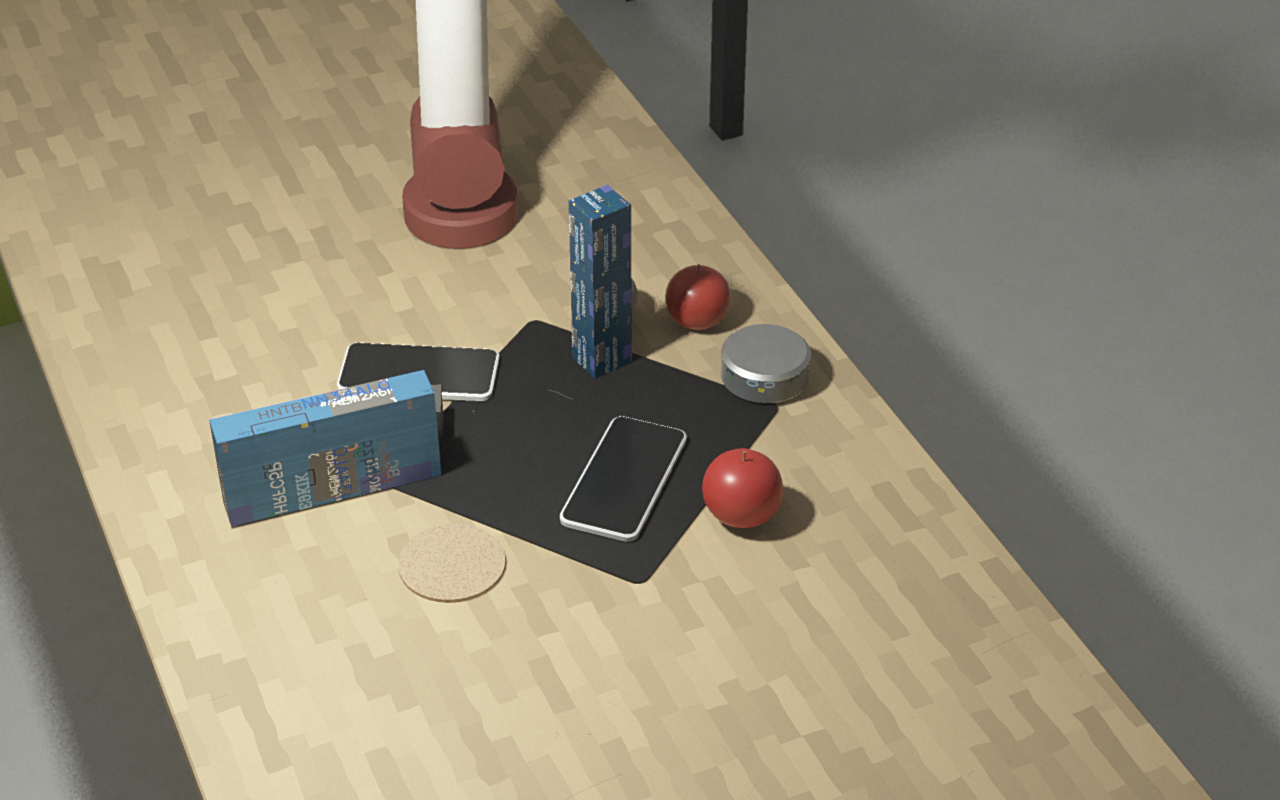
Q1. Planning a pinch grasp: is the can narrower than the 0.5 ft finger gap?
A1. yep

